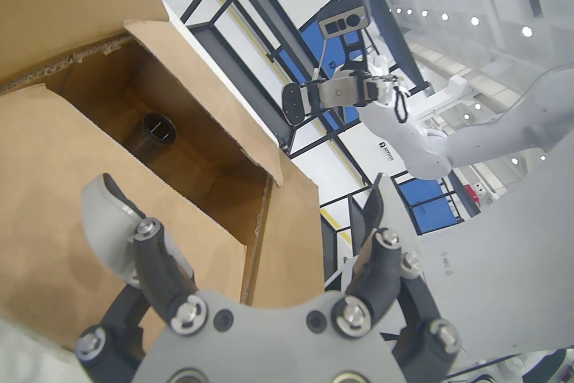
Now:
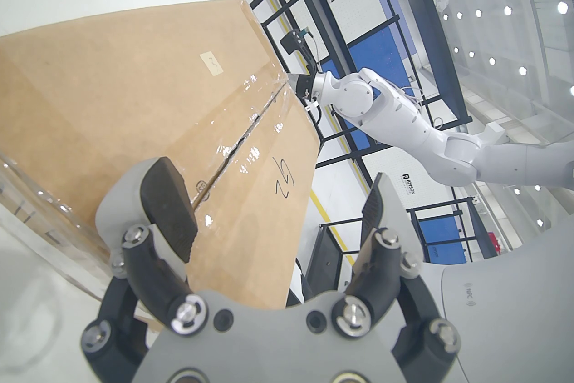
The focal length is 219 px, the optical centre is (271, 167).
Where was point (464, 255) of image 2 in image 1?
[449, 206]
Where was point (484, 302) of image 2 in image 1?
[462, 269]
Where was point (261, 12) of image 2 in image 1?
[208, 6]
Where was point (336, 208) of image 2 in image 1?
[322, 190]
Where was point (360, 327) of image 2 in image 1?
on the gripper
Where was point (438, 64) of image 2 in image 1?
[388, 34]
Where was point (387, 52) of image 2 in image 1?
hidden
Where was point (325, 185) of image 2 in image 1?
[307, 170]
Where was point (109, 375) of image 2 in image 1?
on the gripper
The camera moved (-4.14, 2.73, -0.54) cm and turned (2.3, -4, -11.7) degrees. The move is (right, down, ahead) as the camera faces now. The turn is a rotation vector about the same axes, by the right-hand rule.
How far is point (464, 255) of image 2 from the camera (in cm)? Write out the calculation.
Match in image 1: (449, 206)
Lens distortion: too large to triangulate
Estimated depth ~ 291.7 cm
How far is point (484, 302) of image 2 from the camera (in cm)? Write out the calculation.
Match in image 1: (462, 269)
Lens distortion: too large to triangulate
Estimated depth ~ 29.6 cm
